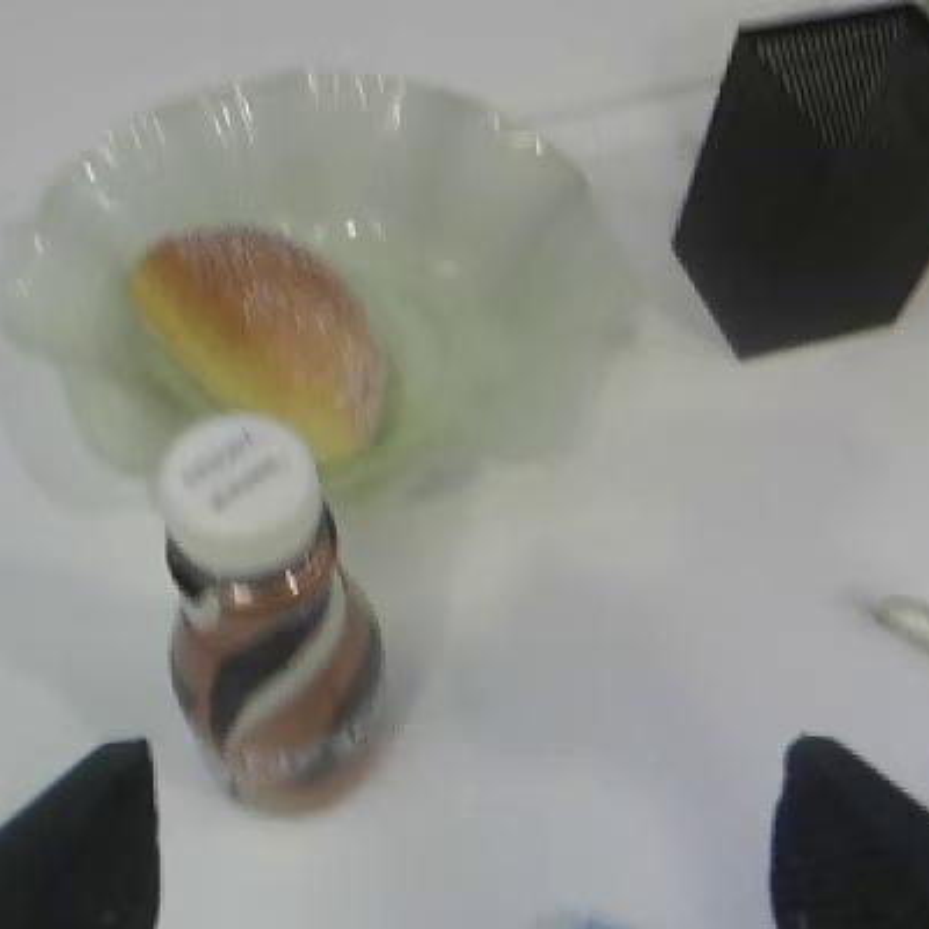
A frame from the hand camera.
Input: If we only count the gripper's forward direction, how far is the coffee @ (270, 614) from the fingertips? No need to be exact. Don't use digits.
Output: twelve centimetres
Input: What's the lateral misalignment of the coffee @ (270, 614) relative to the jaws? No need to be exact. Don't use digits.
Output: left four centimetres
